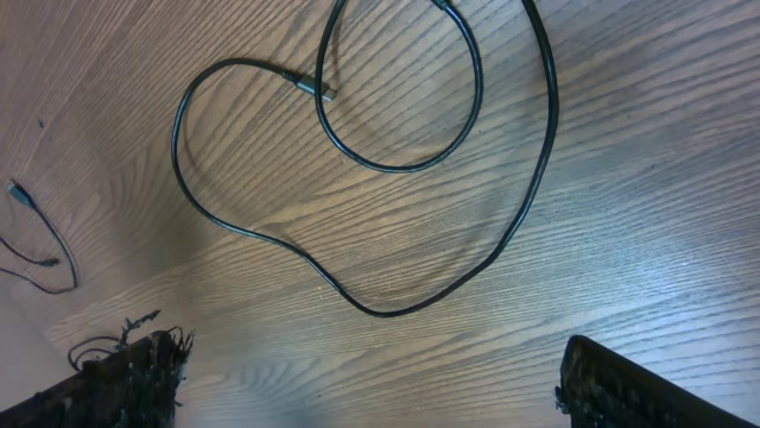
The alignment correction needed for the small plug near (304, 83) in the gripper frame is 2.2 inches left and 1.5 inches up.
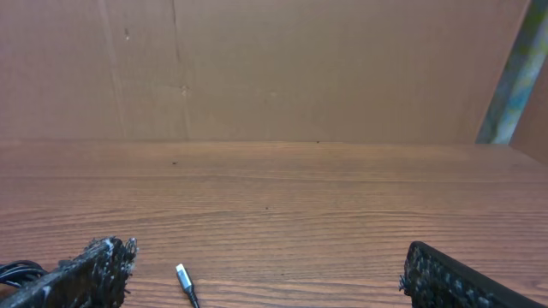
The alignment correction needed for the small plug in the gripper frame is 3.6 inches left and 6.9 inches down.
